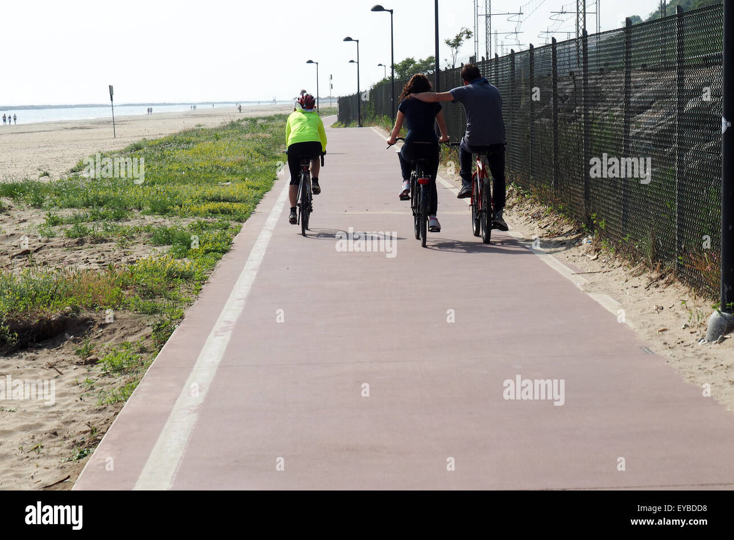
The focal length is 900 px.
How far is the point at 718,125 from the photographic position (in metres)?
7.21

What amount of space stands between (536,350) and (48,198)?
12.9 metres

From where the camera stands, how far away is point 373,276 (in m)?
9.47

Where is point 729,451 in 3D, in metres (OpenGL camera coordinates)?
(1.87, -0.94, -4.63)

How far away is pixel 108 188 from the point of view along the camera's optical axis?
18.2m

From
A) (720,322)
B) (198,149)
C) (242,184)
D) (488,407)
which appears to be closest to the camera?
(488,407)

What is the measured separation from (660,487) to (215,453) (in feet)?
7.42

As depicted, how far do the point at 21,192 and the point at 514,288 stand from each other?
40.2ft

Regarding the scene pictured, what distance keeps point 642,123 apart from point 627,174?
697mm

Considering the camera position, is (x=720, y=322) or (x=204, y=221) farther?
(x=204, y=221)

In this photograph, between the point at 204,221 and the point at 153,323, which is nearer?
the point at 153,323

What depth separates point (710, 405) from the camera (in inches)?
210

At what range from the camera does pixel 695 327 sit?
691 cm

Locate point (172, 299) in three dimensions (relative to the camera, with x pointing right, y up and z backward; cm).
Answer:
(-184, -28, -849)

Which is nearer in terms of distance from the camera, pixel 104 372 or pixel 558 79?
pixel 104 372

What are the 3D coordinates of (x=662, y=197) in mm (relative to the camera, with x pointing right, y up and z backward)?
(2813, 687, -8518)

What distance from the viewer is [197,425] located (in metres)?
5.22

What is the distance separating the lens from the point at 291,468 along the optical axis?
455cm

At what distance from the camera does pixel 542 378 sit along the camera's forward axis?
5.89 metres

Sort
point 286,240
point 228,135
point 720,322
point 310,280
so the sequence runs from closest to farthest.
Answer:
point 720,322
point 310,280
point 286,240
point 228,135

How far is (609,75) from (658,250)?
2.48 m

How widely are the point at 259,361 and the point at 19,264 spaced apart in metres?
5.32
